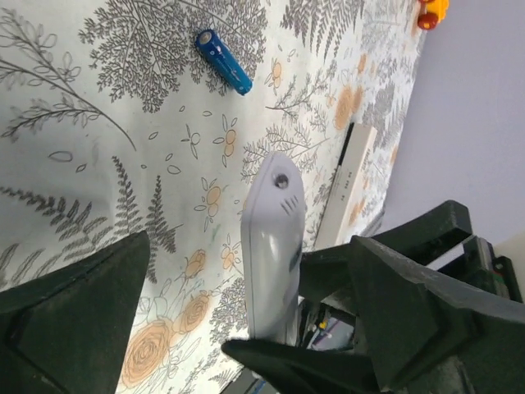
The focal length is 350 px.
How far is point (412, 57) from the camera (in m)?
0.579
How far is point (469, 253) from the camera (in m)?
0.169
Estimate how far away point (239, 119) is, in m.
0.215
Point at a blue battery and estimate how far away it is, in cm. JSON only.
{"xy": [215, 51], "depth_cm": 16.7}
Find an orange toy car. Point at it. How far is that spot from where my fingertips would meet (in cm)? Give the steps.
Where the fingertips would meet: pixel (249, 245), depth ≈ 14.9 cm
Orange toy car: pixel (427, 20), depth ≈ 53.1 cm
Forward = object depth - fingertip depth = 53.1 - 14.9 = 38.2 cm
Right of the fingertips ≈ 26.6 cm
Down from the fingertips ≈ -29.2 cm
Total distance = √(forward² + right² + down²) = √(38.2² + 26.6² + (-29.2)²) = 54.9 cm
